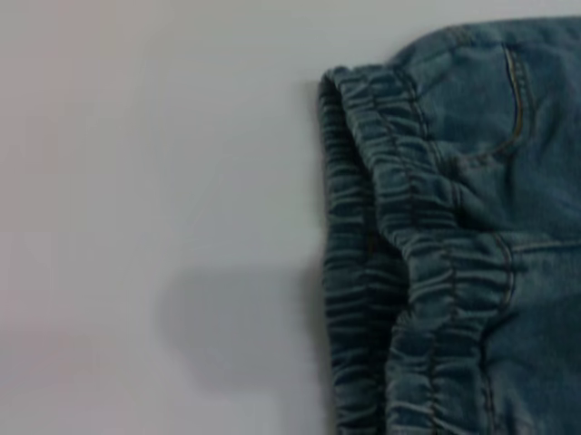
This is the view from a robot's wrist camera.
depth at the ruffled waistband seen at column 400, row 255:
9.7 inches
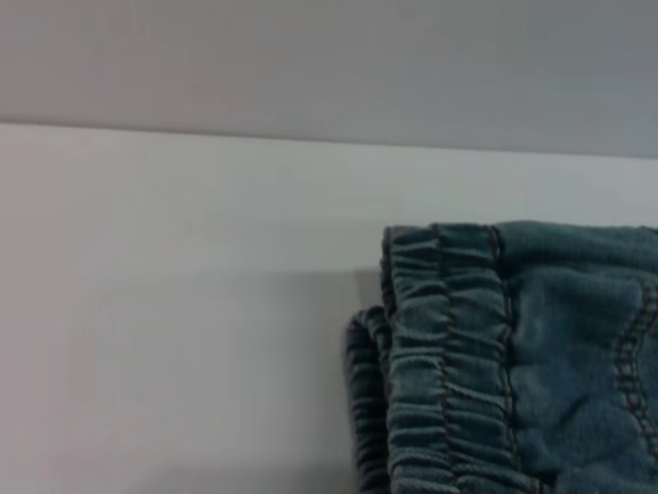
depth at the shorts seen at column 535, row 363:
9.7 inches
